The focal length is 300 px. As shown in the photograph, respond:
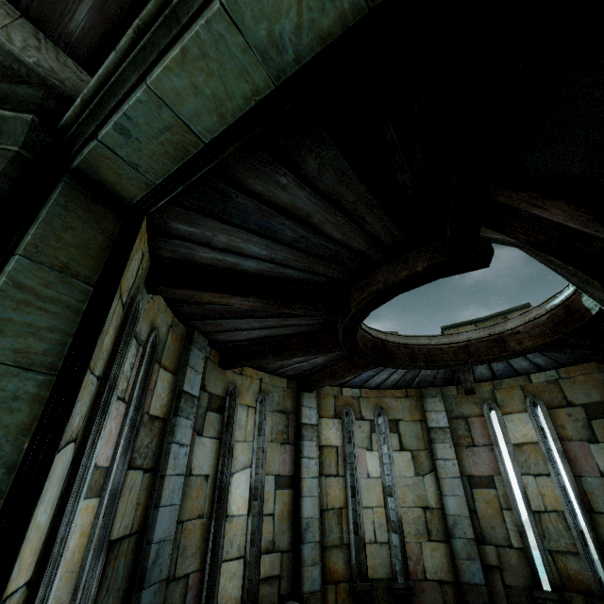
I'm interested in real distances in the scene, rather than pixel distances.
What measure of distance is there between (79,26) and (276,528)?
7.41m

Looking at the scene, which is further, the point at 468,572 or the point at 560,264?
the point at 468,572

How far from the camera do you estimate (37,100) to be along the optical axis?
1.74 meters

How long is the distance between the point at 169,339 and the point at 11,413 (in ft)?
10.6

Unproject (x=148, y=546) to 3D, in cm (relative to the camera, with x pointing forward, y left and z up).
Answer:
(361, 183, -293)

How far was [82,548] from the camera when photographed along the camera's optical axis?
2.64m

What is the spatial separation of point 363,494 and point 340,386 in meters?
2.51

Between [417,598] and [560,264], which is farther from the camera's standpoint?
[417,598]

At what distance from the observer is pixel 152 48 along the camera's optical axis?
1.44m

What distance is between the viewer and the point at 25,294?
1502 millimetres

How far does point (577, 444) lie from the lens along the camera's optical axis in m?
6.22

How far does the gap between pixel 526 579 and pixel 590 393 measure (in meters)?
3.94

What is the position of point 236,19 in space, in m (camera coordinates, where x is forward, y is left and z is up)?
(1.26, 0.27, 1.18)

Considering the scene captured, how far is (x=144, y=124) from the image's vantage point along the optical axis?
5.36 feet

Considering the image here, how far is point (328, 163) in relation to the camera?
8.01ft

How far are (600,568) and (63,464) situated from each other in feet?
205

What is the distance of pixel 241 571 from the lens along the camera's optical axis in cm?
514

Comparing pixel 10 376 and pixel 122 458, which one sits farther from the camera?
pixel 122 458

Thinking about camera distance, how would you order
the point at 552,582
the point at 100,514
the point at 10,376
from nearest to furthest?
the point at 10,376
the point at 100,514
the point at 552,582

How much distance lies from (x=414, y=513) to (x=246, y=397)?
4.72 m

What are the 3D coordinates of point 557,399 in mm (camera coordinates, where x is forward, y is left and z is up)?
(6695, -5660, -2166)

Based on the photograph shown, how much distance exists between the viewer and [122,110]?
1.58 m

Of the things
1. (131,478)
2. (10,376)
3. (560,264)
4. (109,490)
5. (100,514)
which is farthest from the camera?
(131,478)
